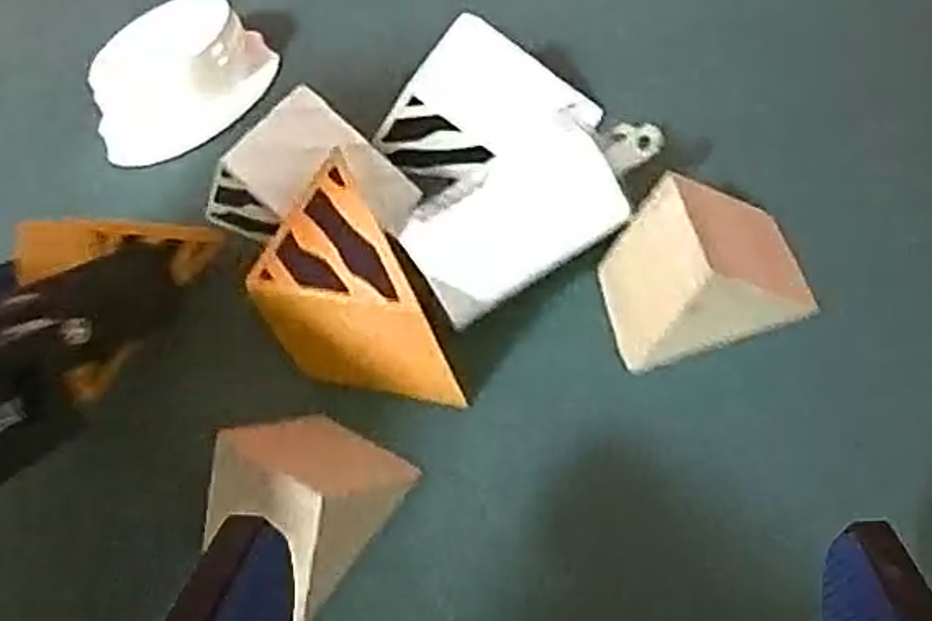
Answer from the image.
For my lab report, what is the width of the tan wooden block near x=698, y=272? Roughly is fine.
4 centimeters
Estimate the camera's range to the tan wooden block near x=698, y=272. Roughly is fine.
18 centimeters
